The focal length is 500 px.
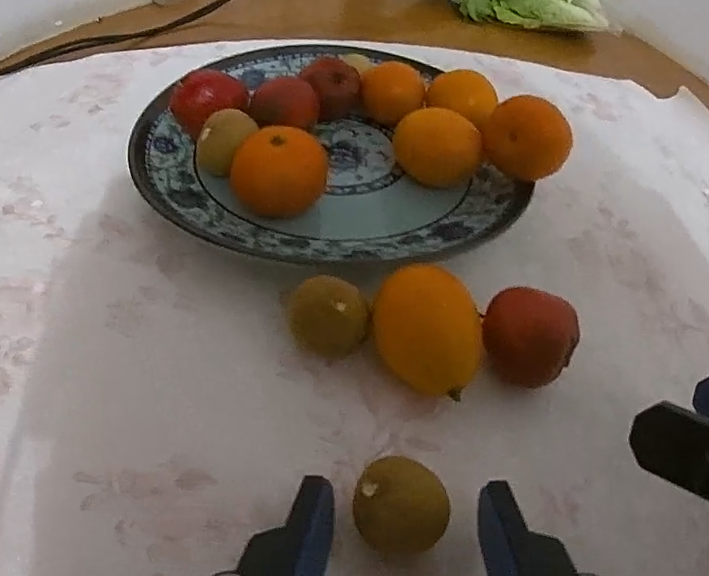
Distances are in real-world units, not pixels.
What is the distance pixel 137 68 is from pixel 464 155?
0.733 feet

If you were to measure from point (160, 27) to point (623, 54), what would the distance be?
0.455 meters

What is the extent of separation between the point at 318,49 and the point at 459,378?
0.700 ft

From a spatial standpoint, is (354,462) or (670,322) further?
(670,322)

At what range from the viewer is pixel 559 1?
404 mm

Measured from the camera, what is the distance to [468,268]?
0.604 feet

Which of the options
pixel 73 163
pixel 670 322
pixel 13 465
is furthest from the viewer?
pixel 73 163

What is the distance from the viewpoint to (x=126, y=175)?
0.664 feet

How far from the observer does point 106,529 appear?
109 millimetres

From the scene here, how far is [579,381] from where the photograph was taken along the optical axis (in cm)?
15.6

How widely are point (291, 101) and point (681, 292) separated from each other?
0.191 metres

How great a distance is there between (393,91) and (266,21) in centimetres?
20.1

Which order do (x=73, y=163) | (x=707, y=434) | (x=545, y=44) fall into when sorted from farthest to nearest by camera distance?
1. (x=545, y=44)
2. (x=73, y=163)
3. (x=707, y=434)

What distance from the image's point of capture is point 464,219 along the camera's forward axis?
0.622ft

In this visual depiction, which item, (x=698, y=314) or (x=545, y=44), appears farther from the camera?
(x=545, y=44)

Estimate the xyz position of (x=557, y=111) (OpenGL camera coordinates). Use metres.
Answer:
(0.078, 0.073, -0.178)

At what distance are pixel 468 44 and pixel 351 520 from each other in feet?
1.199

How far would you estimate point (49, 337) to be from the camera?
14.5 cm

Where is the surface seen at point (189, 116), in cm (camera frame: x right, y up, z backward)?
(-7.0, 7.4, -19.5)

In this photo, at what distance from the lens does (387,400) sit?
0.472ft

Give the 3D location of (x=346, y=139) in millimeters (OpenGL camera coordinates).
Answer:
(-5, 69, -224)

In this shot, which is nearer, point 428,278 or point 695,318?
point 428,278

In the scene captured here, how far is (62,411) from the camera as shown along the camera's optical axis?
12.9 centimetres
